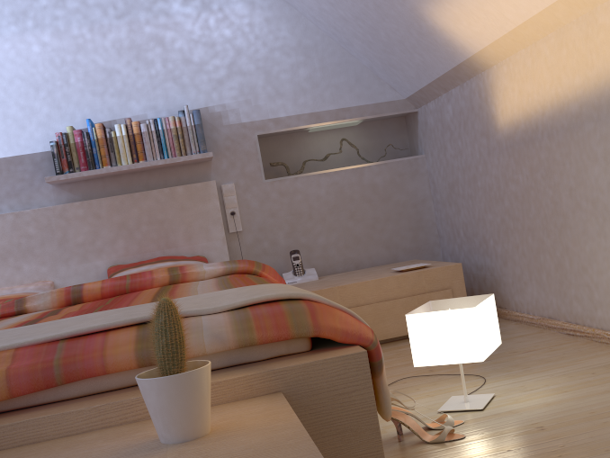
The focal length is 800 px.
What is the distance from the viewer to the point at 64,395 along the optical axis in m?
1.83

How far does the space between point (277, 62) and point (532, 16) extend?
2.01 m

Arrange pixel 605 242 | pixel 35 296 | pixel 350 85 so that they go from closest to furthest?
pixel 605 242, pixel 35 296, pixel 350 85

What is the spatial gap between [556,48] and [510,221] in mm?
975

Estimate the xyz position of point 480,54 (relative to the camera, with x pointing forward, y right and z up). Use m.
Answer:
(3.73, 0.82, 0.81)

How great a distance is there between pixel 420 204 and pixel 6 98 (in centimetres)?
249

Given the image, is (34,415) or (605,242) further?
(605,242)

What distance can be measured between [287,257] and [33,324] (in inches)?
94.9

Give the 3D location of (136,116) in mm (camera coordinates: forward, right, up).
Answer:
(4719, -977, 650)

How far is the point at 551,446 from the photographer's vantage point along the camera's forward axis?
6.52 ft

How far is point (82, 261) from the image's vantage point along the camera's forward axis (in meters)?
4.56

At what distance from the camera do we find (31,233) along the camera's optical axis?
4.52 m

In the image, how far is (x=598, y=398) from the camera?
2339 millimetres

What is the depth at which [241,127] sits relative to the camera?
481 centimetres

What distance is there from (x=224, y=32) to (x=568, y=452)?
139 inches

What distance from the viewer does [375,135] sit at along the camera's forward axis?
17.2ft

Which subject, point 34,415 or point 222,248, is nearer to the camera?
point 34,415

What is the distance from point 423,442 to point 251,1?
10.9 feet

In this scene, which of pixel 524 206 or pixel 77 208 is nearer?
pixel 524 206

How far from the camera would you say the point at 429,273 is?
4.00m

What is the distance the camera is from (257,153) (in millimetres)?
4819

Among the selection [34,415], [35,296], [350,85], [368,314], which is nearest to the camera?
[34,415]

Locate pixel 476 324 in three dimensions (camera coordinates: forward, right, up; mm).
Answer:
(2369, 515, -286)
